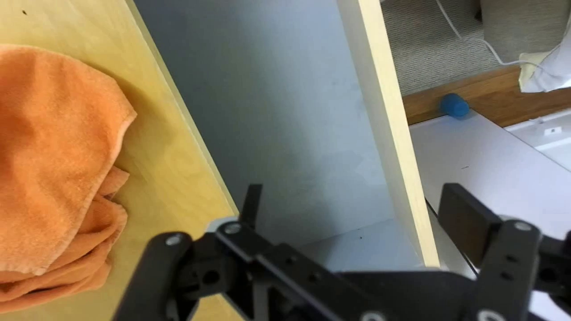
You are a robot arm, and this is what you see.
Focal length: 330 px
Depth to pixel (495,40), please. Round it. 34 inches
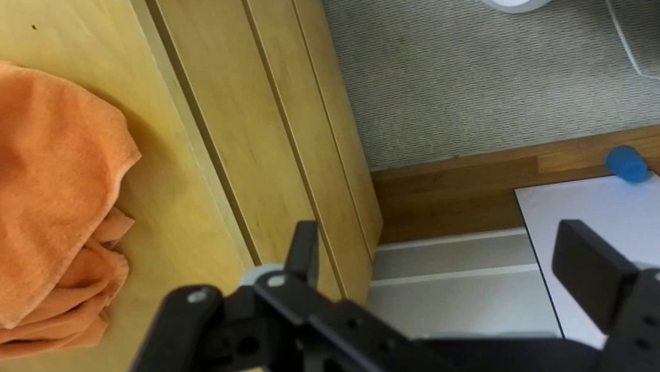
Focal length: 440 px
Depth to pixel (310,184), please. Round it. 30 inches
